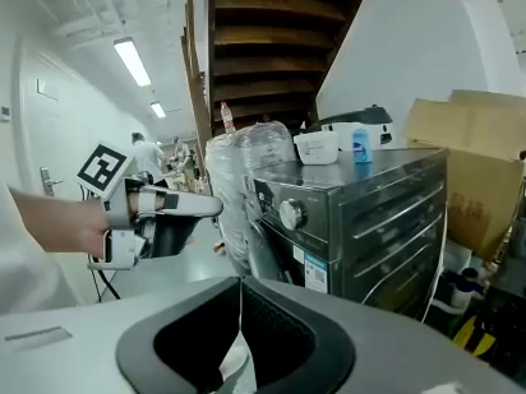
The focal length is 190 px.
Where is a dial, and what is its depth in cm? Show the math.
Location: (291, 213)
Opposite edges: (292, 199), (292, 231)
Size in pixels = 231 − 199 = 32 px
True size ≈ 6.9 cm
Depth = focal length × true size / size in pixels = 190 × 6.9 / 32 = 41.0 cm
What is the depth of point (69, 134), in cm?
150.7
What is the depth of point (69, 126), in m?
1.51
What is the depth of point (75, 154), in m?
1.61
